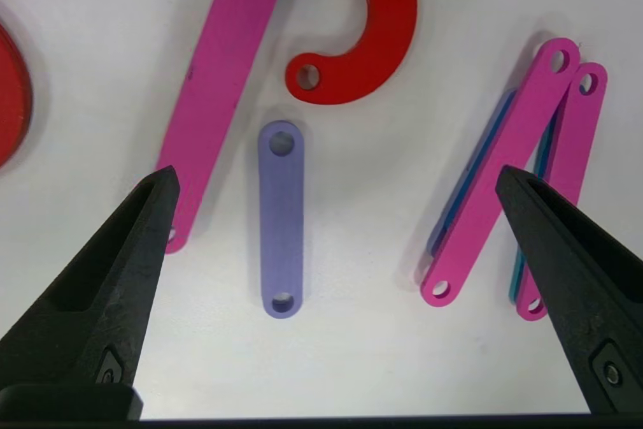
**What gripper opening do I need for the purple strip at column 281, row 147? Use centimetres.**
I'd say 1.8 centimetres.

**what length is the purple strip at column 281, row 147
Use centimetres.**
Looks like 8.8 centimetres.

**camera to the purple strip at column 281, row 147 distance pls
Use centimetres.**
I'd say 16.7 centimetres.

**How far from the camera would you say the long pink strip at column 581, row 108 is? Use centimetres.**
Approximately 18.2 centimetres.

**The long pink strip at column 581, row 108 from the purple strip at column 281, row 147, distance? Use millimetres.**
About 135 millimetres, straight-line.

